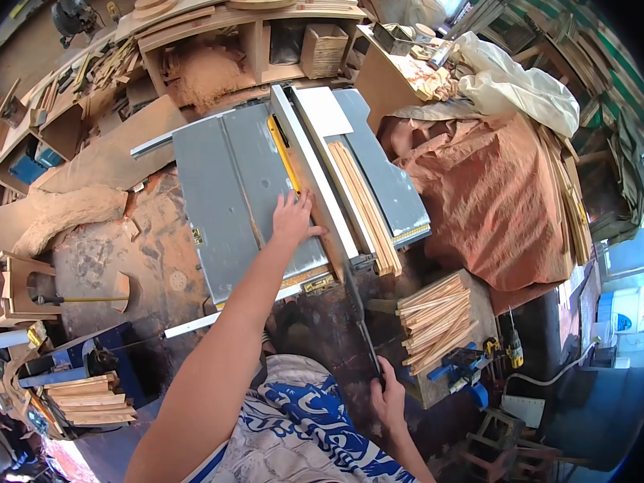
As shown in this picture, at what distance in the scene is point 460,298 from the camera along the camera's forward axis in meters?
1.093

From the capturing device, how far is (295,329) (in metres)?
0.912

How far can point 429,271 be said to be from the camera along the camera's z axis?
1.818 m

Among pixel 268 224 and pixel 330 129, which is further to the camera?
pixel 330 129

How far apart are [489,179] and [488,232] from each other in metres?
0.246

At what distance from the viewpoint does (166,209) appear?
1.462 m

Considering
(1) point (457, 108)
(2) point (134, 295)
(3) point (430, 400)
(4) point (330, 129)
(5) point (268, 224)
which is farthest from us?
(2) point (134, 295)

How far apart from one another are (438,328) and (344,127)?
95.6cm

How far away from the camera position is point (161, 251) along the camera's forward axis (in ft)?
4.548

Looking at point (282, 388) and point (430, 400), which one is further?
point (430, 400)

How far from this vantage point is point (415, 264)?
1750 mm

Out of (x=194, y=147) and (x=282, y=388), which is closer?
(x=282, y=388)

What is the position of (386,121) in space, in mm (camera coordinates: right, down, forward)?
(352, -647, 1194)

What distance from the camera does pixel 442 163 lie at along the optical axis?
3.363 ft

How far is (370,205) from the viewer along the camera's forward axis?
663 millimetres

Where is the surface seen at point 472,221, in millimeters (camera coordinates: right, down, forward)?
(712, -102, 1007)

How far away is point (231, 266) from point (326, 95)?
642 millimetres

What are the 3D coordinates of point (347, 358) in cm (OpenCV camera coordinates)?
(17.6, 75.4, 146.7)

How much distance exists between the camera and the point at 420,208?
2.422 feet

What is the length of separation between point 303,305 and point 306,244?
943 millimetres

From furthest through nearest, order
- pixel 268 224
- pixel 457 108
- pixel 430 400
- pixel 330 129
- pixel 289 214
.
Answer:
1. pixel 430 400
2. pixel 457 108
3. pixel 330 129
4. pixel 268 224
5. pixel 289 214

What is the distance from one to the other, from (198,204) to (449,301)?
45.01 inches

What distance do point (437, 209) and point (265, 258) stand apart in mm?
1100
